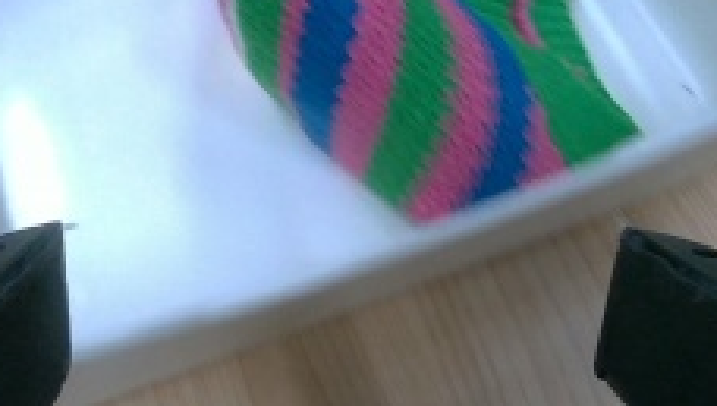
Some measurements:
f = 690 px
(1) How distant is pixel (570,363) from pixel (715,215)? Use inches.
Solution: Looks like 2.8 inches.
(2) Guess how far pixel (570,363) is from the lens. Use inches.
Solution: Estimated at 8.4 inches.
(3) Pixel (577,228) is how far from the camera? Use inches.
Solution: Pixel (577,228) sits about 9.1 inches away.
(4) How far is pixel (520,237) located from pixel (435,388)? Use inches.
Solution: Just about 2.1 inches.
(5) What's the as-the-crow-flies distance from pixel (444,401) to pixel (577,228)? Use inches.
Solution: Approximately 2.8 inches.
